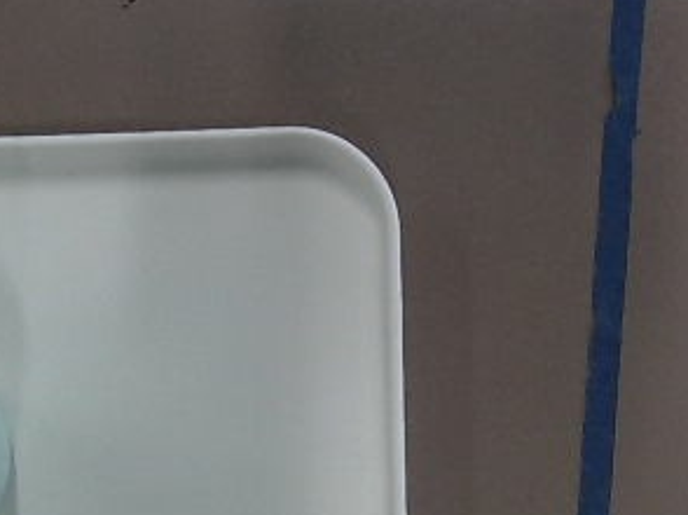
1. From where this photo was taken, how far away is point (590, 204)?
35 centimeters
2. What's the depth to point (317, 279)?
34 centimeters
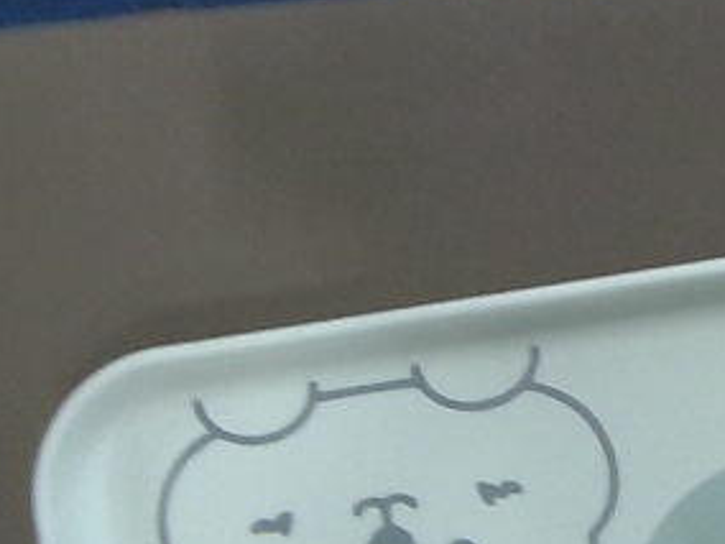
3. From where this photo was taken, how far away is point (42, 305)?
28 centimeters
4. What's the depth to point (407, 95)?
26 centimeters
